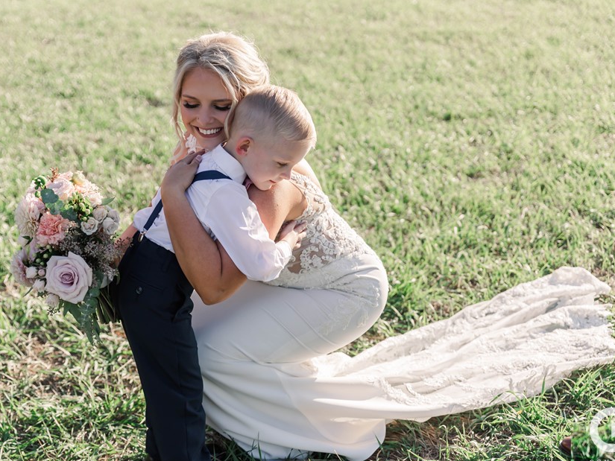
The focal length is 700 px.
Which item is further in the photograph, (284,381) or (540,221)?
(540,221)

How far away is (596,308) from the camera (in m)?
4.36

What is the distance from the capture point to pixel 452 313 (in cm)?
464

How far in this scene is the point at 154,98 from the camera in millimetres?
8141

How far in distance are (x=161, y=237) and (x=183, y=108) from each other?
694mm

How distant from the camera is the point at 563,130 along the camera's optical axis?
704 cm

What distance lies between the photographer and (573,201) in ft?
18.7

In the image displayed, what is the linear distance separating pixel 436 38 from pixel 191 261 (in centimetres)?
820

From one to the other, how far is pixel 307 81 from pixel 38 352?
5.36 meters

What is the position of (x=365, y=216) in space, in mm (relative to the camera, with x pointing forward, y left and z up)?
(5632, -466, 114)

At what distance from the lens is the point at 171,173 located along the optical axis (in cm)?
296

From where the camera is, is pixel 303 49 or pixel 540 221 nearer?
pixel 540 221

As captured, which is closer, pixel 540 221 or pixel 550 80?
pixel 540 221

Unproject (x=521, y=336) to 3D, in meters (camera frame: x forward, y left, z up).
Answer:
(4.18, -1.27, -0.63)

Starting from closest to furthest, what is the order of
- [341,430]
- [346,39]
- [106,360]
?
[341,430] → [106,360] → [346,39]

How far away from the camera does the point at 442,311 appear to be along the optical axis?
4.66m

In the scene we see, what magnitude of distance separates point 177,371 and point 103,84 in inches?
245

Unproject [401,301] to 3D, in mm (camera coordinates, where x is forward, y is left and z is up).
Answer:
(4702, -628, -474)

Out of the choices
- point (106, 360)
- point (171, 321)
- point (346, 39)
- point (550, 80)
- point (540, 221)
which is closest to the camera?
point (171, 321)

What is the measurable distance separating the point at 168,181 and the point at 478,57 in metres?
7.31

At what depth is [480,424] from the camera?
370cm

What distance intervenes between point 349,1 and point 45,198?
10324mm

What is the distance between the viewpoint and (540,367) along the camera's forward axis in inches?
153
